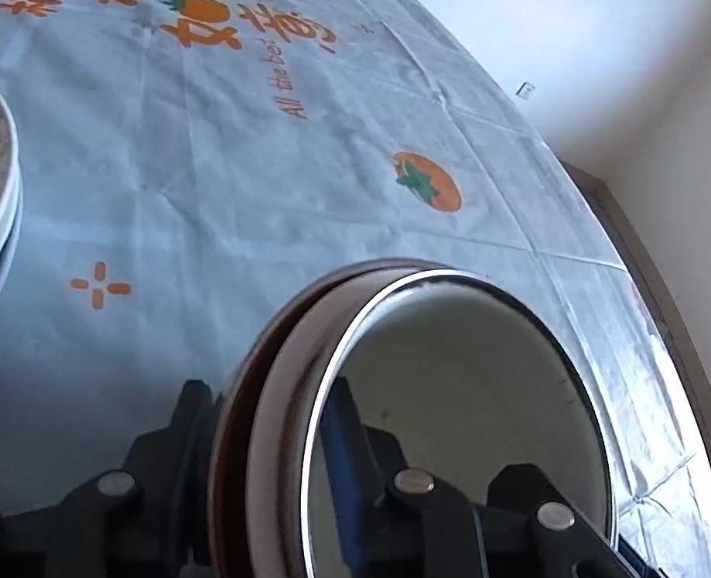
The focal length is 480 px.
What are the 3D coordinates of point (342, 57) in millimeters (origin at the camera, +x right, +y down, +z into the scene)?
(-5, -193, 364)

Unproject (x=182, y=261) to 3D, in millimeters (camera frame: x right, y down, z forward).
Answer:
(-66, -11, 172)

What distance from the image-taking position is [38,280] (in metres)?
0.136

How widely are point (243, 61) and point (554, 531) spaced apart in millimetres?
309

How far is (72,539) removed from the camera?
5.7 centimetres

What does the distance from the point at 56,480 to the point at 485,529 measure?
0.112 metres

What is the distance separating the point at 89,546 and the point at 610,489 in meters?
0.136

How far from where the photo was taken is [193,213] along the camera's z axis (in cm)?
18.8

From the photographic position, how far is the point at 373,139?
11.73 inches

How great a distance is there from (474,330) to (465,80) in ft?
1.452

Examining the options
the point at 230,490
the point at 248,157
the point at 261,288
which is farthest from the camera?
the point at 248,157

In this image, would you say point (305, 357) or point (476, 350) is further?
point (476, 350)

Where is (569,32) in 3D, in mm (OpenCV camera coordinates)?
(1210, -1317, 2078)

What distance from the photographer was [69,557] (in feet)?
0.176

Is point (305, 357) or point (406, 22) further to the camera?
point (406, 22)

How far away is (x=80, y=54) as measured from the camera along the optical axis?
214 mm

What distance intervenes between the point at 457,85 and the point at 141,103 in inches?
13.93

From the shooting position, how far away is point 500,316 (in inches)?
5.21

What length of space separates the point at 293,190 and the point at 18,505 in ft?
0.598

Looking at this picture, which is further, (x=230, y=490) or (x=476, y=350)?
(x=476, y=350)

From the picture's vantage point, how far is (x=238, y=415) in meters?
0.080

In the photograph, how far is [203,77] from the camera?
253 mm

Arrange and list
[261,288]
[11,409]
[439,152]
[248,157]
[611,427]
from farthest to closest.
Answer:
[439,152] > [611,427] > [248,157] > [261,288] > [11,409]
